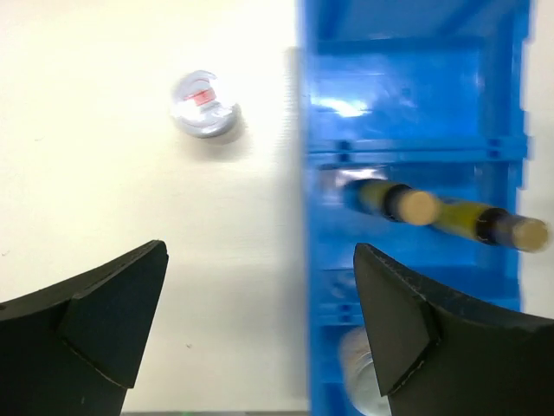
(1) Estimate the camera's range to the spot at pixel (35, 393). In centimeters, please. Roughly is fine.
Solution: 7cm or so.
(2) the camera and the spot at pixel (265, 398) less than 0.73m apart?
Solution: yes
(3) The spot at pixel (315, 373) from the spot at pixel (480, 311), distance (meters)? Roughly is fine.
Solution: approx 0.29m
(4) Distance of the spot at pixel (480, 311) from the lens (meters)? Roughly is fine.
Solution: It's roughly 0.07m from the lens.
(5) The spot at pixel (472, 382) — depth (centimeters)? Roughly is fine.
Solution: Roughly 6cm from the viewpoint.
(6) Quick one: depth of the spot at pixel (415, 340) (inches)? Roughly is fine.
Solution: About 3in from the camera.
